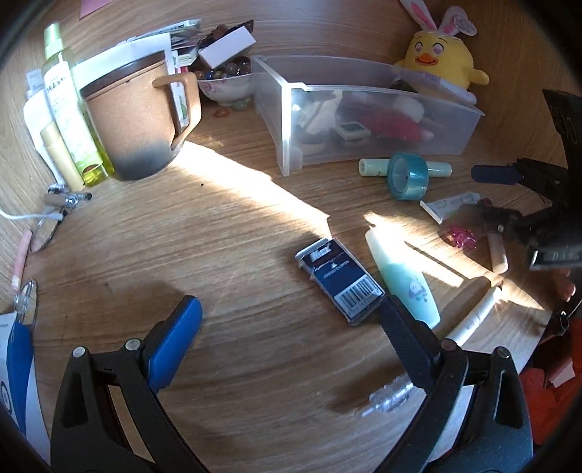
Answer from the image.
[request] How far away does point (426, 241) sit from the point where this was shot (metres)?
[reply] That's 0.14 m.
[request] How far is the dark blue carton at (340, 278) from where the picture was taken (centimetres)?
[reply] Roughly 12 cm.
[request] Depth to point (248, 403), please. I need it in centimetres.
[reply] Roughly 9 cm from the viewpoint.
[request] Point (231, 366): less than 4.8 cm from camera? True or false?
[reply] False.
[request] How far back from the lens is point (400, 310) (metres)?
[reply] 0.09 m, roughly.
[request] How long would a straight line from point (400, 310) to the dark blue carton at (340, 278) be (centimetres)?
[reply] Approximately 4 cm.
